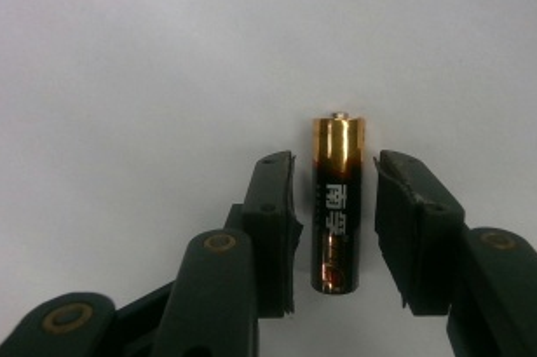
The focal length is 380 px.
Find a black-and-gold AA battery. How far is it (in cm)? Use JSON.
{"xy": [337, 129], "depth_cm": 9.8}
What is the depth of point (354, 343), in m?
0.124
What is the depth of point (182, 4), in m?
0.105
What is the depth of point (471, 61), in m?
0.104
